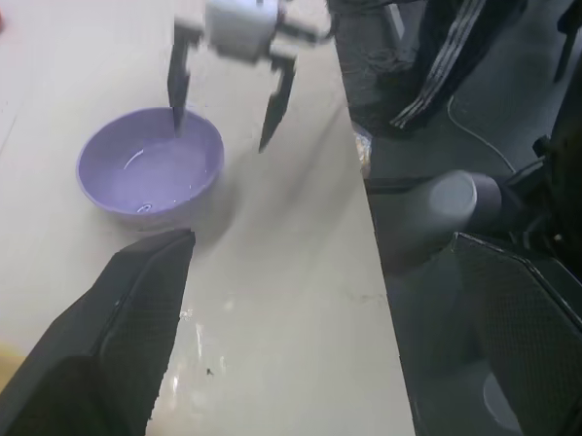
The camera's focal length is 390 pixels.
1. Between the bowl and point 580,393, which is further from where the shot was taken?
The bowl.
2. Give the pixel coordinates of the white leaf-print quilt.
No white leaf-print quilt in this image.
